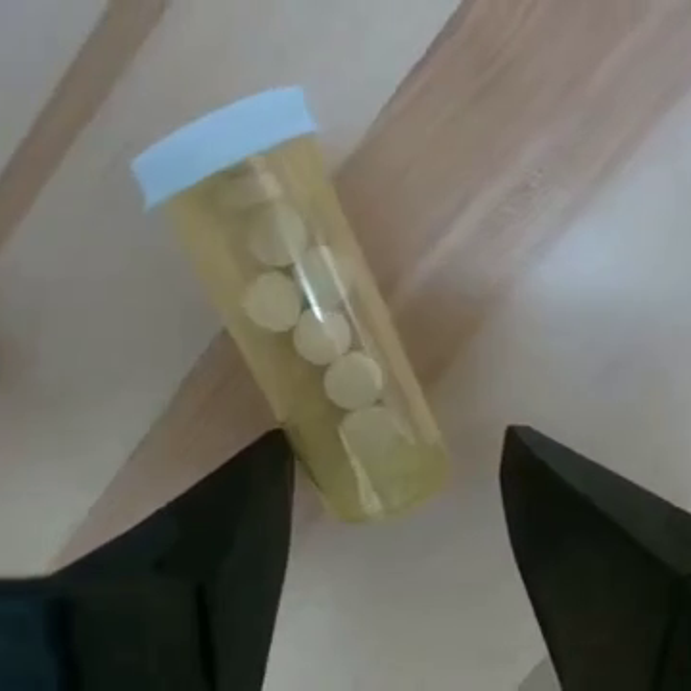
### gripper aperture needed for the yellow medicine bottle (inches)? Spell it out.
One inch

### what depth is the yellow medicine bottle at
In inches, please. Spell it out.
Three inches

